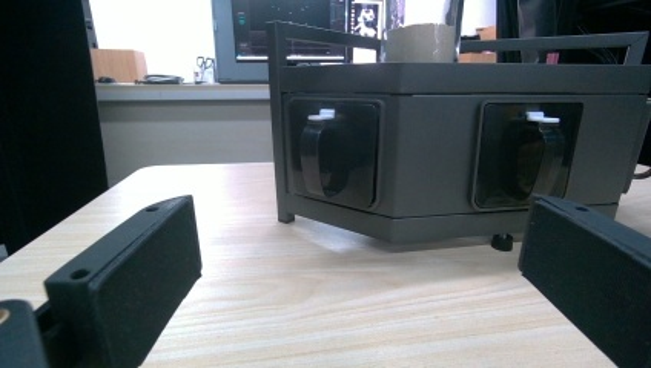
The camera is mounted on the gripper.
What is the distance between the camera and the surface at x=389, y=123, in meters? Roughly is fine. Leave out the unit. 0.19
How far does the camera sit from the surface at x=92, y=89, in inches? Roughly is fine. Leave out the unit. 45
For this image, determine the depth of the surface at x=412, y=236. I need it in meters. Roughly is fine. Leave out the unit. 0.21
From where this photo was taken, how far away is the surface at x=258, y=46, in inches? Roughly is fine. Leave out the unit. 71
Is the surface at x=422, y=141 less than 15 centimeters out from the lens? No
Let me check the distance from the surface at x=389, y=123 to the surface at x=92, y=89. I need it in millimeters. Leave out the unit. 1307
